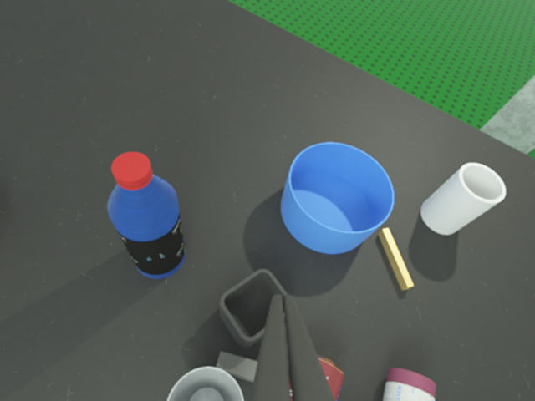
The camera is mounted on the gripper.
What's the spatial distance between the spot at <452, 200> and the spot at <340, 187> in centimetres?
Roughly 16 centimeters.

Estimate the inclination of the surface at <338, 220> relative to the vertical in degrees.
Roughly 90 degrees.

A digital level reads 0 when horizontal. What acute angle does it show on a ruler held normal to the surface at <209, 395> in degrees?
Roughly 90 degrees.

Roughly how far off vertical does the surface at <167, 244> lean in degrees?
Roughly 0 degrees.

